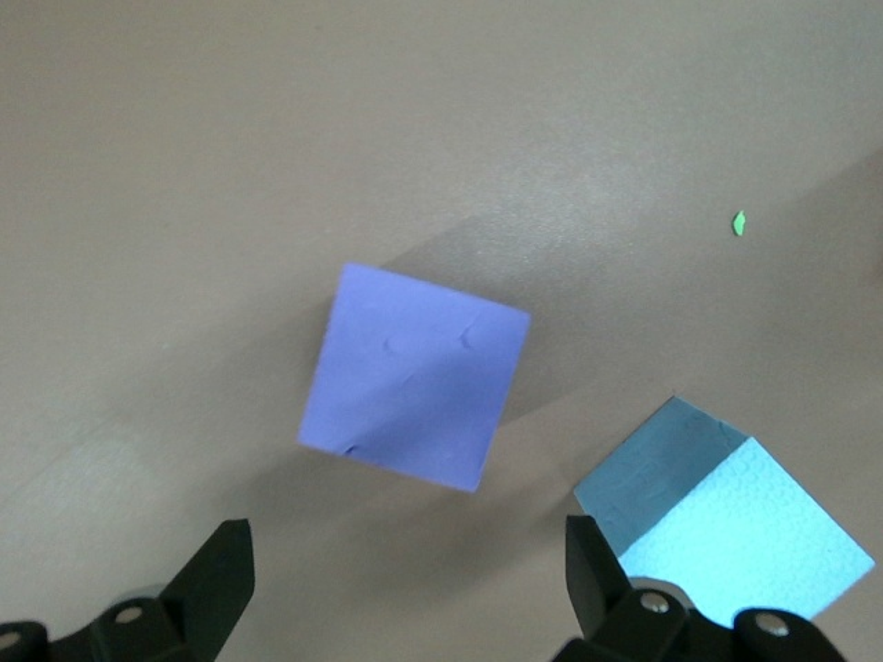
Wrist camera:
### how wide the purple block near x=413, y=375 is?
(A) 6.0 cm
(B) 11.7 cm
A

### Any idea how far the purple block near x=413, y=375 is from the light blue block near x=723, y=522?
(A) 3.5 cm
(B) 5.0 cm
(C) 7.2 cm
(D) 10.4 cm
D

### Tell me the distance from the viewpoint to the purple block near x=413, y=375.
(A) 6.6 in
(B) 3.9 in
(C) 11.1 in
A

